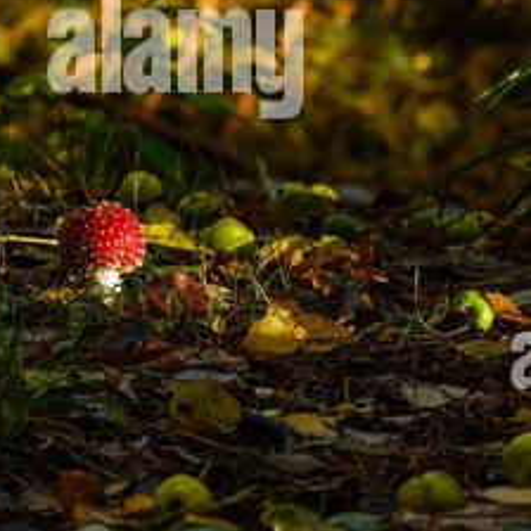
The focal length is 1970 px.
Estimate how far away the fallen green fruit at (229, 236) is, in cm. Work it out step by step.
Edges: (203, 236), (255, 236)
Physical size: about 9.7 cm
Size in pixels = 255 - 203 = 52 px
Depth = focal length * physical size / size in pixels = 1970 * 9.7 / 52 = 367.5 cm
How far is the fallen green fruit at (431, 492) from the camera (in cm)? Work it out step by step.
Edges: (397, 498), (462, 490)
Physical size: about 9.1 cm
Size in pixels = sqrt((462 - 397)^2 + (498 - 490)^2) = 65 px
Depth = focal length * physical size / size in pixels = 1970 * 9.1 / 65 = 275.8 cm
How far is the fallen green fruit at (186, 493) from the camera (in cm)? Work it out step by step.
Edges: (153, 493), (212, 499)
Physical size: about 8.2 cm
Size in pixels = sqrt((212 - 153)^2 + (499 - 493)^2) = 59 px
Depth = focal length * physical size / size in pixels = 1970 * 8.2 / 59 = 273.8 cm
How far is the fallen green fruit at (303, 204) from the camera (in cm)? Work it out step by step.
Edges: (270, 200), (338, 203)
Physical size: about 14.4 cm
Size in pixels = sqrt((338 - 270)^2 + (203 - 200)^2) = 68 px
Depth = focal length * physical size / size in pixels = 1970 * 14.4 / 68 = 417.2 cm
